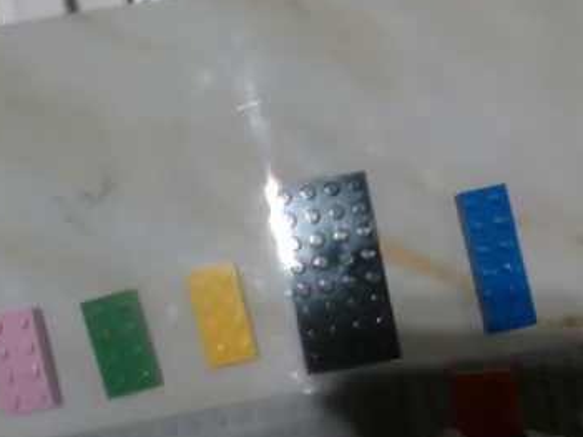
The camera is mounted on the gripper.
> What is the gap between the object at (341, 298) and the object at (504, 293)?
Approximately 26 mm
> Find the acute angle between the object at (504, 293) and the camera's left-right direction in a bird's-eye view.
Approximately 76 deg
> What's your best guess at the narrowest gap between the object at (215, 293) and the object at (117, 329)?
Approximately 15 mm
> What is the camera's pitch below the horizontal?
Approximately 84 deg
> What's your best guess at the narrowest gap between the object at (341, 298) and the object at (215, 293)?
Approximately 15 mm
